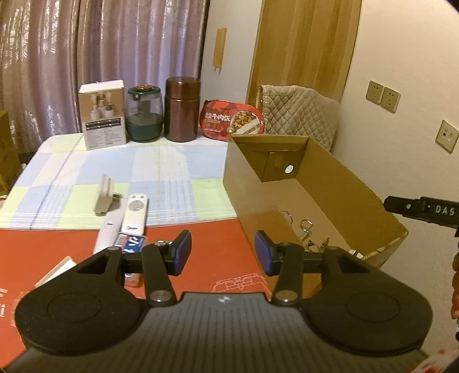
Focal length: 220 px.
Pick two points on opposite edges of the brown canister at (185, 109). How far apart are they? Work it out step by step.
Real span: about 10.7 cm
Edges: (164, 108), (199, 110)
Span in the image = sqrt((199 - 164)^2 + (110 - 108)^2) = 35 px
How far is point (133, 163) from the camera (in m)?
0.535
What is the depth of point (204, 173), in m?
0.543
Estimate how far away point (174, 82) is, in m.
0.564
